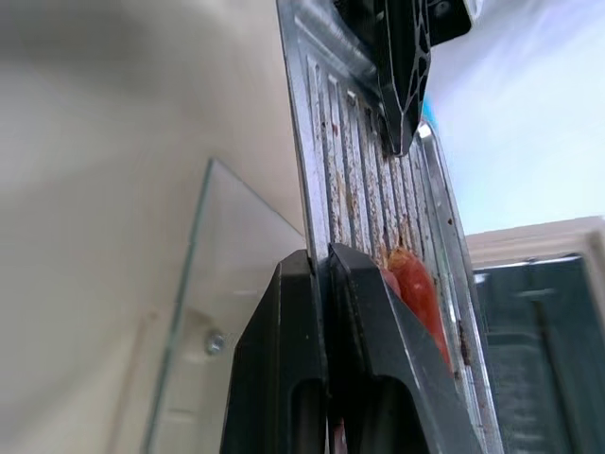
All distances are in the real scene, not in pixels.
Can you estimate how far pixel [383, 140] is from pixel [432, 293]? ~7 centimeters
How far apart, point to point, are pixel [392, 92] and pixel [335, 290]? ~10 centimeters
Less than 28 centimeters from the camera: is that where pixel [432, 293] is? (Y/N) Y
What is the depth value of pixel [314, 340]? ~6 centimeters
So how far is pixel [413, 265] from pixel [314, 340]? ~8 centimeters
